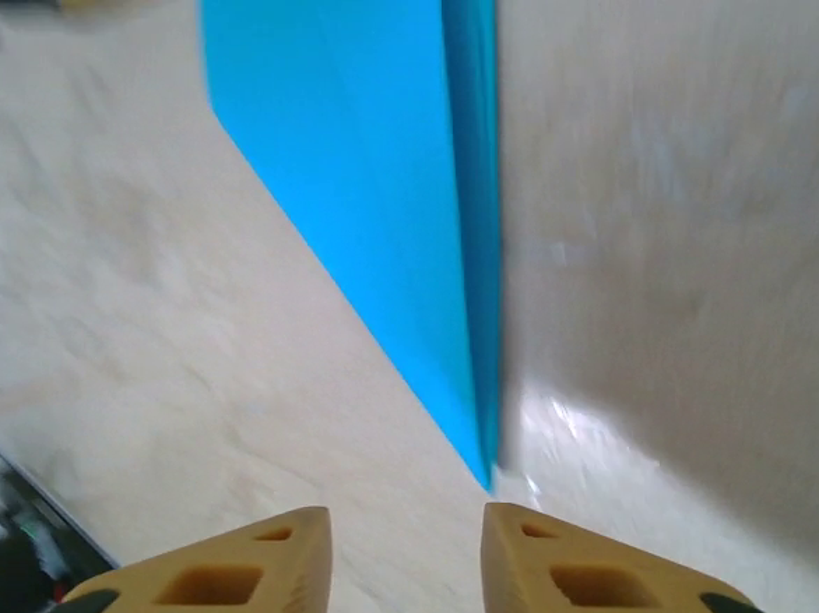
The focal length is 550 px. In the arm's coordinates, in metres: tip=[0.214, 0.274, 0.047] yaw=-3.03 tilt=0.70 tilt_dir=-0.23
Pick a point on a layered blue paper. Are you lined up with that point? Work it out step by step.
Layered blue paper: pixel (334, 94)
Going straight down, the gripper lands at: (519, 448)
Offset right in the picture ≈ -0.052 m
Offset up in the picture ≈ 0.078 m
Picture right, in the arm's axes = (cos(yaw), sin(yaw)) = (cos(-3.03), sin(-3.03)) = (-0.994, -0.111)
Picture up, in the arm's axes = (-sin(yaw), cos(yaw)) = (0.111, -0.994)
Move = offset right × picture right + offset up × picture up = -0.052 × (-0.994, -0.111) + 0.078 × (0.111, -0.994) = (0.060, -0.072) m
Goal = tip + move = (0.214, 0.274) + (0.060, -0.072) = (0.274, 0.202) m
Length of the move = √(0.060² + (-0.072)²) = 0.094 m
Lined up (within 0.02 m)? 0.094 ≥ 0.02, so no
